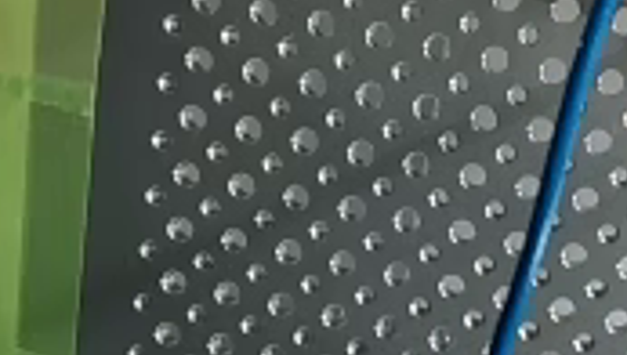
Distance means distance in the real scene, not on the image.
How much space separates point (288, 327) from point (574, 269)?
0.11m

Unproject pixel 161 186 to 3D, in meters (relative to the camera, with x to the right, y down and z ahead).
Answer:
(-0.053, 0.004, 0.404)

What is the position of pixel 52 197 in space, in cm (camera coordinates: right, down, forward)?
(-9.2, 0.8, 41.5)

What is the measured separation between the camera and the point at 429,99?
0.38 m

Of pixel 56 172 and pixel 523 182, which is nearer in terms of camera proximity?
pixel 523 182

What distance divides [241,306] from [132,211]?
5.1 cm

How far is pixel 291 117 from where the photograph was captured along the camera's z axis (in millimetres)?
388

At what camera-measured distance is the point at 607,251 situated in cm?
36.6

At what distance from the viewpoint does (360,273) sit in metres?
0.39

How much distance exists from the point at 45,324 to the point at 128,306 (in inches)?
1.32

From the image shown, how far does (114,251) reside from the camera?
0.41 metres

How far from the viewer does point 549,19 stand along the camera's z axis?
0.36 metres

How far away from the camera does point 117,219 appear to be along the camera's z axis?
410mm

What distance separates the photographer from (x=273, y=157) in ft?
1.29

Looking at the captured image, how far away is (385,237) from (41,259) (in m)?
0.13

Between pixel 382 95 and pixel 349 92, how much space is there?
11mm

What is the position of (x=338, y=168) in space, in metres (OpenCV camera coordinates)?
(0.009, -0.003, 0.386)

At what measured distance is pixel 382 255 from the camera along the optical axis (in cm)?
38.6

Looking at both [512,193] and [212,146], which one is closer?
[512,193]

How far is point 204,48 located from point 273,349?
10.9 centimetres
